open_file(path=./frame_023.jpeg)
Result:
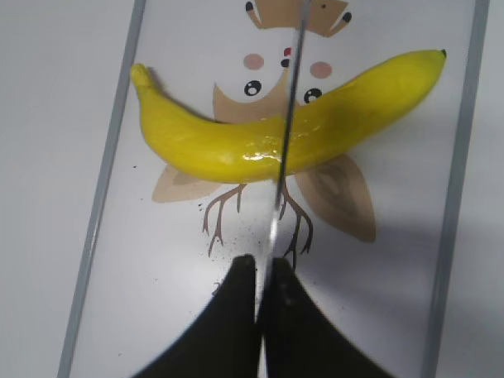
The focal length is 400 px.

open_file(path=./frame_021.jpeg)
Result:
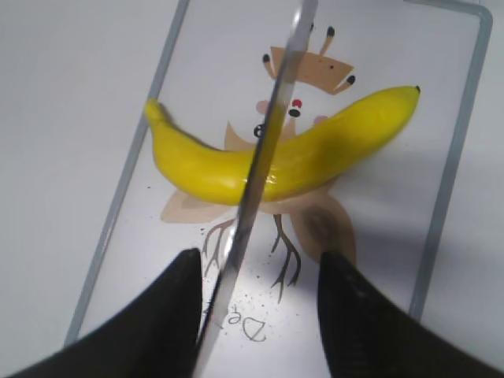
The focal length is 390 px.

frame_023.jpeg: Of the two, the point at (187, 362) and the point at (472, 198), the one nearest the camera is the point at (187, 362).
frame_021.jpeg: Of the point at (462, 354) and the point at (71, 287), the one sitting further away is the point at (71, 287).
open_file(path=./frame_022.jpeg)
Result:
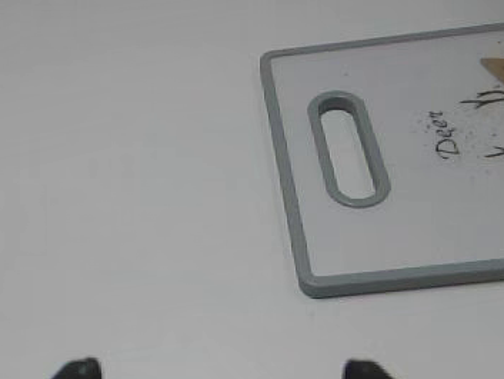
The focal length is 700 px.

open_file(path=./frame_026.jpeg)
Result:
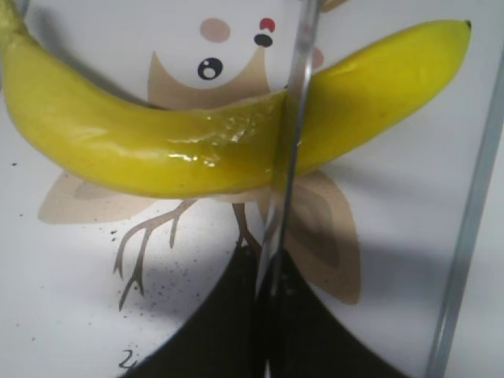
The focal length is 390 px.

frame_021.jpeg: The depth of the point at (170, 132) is 26 centimeters.
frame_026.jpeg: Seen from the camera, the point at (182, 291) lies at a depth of 15 centimeters.
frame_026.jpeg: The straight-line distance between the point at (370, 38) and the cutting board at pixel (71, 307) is 16 centimeters.
